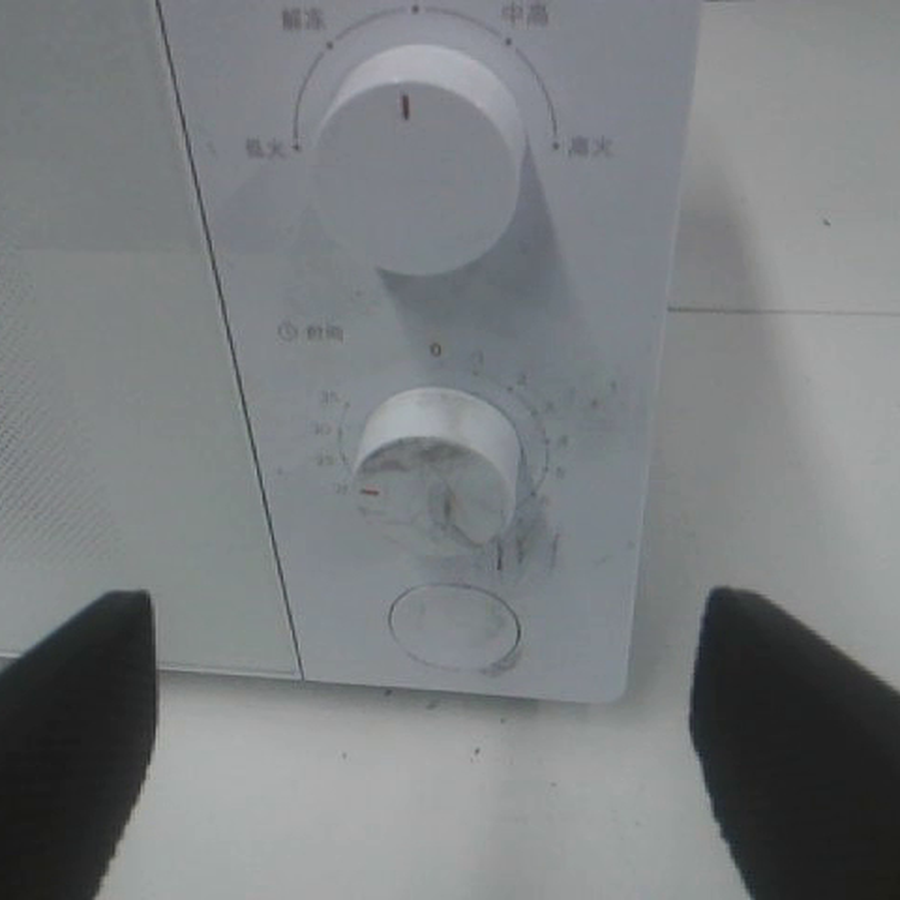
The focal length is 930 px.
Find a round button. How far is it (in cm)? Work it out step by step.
Pixel: (452, 627)
Opposite edges: (390, 627), (518, 627)
Span in the image = 518 - 390 = 128 px
Physical span: about 3.5 cm
Depth = focal length * physical span / span in the image = 930 * 3.5 / 128 = 25.4 cm
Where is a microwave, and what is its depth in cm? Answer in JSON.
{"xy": [248, 310], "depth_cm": 20.3}
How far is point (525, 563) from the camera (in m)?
0.24
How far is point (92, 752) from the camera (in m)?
0.10
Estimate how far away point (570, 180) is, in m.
0.17
